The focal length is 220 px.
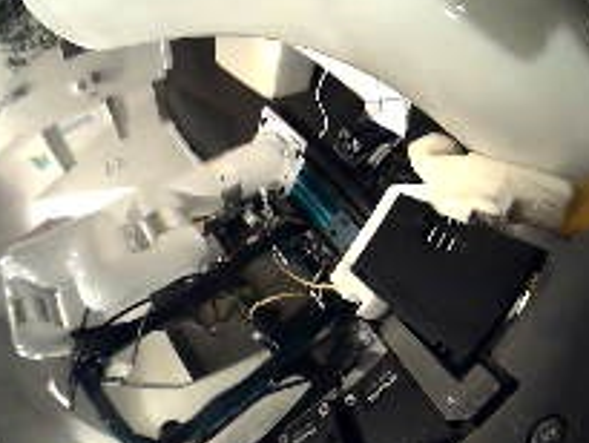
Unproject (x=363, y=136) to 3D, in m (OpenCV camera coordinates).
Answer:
(0.126, -0.153, 0.370)

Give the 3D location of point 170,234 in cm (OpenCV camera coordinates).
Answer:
(-17.7, 1.8, 28.3)

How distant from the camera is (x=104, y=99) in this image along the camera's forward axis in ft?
6.903

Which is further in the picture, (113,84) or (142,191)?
(113,84)

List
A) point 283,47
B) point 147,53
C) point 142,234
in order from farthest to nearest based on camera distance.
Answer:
point 147,53
point 283,47
point 142,234

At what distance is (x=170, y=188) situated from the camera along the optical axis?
0.323 metres

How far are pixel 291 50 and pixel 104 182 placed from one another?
3.781m

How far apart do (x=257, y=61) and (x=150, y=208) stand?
0.915 m

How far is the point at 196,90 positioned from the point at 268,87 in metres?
1.740

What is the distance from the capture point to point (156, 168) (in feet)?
10.323

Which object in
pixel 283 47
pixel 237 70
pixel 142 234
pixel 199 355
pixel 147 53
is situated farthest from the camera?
pixel 199 355

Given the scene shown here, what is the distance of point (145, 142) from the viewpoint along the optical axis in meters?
3.037

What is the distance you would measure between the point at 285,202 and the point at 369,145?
0.801 ft

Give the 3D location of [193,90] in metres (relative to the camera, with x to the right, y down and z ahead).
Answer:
(-1.129, -1.511, 2.097)

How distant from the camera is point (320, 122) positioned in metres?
1.162

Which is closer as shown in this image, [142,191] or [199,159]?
[142,191]

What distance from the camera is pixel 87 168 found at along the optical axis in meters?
2.554

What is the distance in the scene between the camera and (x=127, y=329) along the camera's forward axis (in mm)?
228

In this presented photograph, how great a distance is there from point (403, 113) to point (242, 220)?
494 mm

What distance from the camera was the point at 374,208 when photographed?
354 mm

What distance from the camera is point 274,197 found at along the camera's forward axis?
532mm

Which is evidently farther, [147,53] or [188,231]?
[147,53]

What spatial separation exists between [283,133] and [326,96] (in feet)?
2.683
